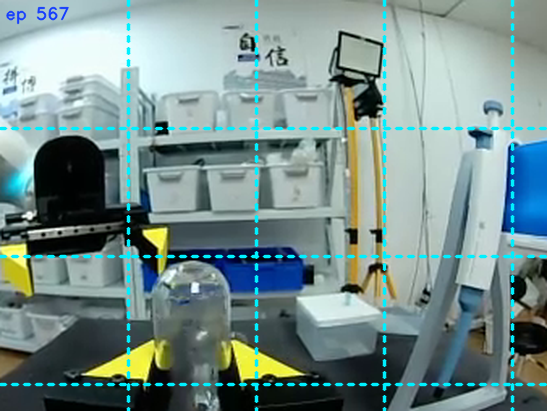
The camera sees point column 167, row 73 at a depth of 2.26 m.
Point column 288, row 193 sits 1.75 m from the camera.
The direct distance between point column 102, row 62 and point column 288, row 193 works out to 1.75 m.
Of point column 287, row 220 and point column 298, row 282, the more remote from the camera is point column 287, row 220.
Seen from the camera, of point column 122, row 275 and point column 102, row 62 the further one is point column 102, row 62.
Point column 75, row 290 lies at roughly 1.64 m from the camera.
